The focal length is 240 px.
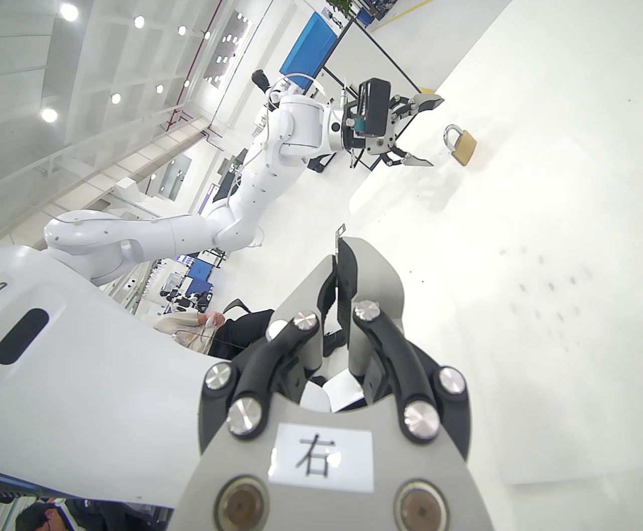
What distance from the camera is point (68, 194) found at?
3.510m

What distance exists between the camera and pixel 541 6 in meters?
0.372

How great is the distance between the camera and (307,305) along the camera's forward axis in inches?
3.77

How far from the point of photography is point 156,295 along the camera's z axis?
4.457m

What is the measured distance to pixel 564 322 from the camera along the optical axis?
0.197m

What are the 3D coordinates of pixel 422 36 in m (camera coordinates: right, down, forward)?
(1.153, -2.636, 2.804)

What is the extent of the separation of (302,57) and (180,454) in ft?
8.498

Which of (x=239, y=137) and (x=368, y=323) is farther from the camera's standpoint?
(x=239, y=137)

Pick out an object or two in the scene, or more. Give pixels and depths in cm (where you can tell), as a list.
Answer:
- small key [341,232]
- padlock [463,144]: 37.4 cm

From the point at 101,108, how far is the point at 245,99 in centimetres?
284.6

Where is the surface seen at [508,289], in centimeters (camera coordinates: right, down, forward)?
(18.9, 3.7, 24.7)

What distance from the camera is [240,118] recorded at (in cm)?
556.5

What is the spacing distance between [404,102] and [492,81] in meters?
0.181

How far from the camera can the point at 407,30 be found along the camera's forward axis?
3369mm

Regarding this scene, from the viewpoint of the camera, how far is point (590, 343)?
17.7 cm

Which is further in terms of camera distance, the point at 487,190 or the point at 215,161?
the point at 215,161

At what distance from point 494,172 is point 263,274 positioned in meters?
3.697

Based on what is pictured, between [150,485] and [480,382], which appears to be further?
[150,485]
